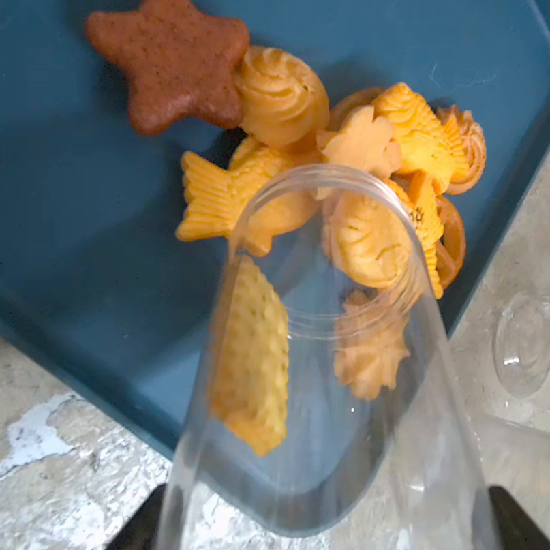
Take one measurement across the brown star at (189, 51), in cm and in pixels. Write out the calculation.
True size: about 4.4 cm
Opposite edges: (128, 83), (244, 23)
Size in the image = sqrt((244 - 128)^2 + (83 - 23)^2) = 131 px
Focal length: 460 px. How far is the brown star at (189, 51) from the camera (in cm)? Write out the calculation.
Depth = focal length * true size / size in the image = 460 * 4.4 / 131 = 15.5 cm
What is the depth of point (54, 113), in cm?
14.1
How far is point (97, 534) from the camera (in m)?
0.148
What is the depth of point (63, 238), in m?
0.142
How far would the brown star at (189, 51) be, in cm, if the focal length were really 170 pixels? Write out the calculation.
Depth = focal length * true size / size in the image = 170 * 4.4 / 131 = 5.7 cm
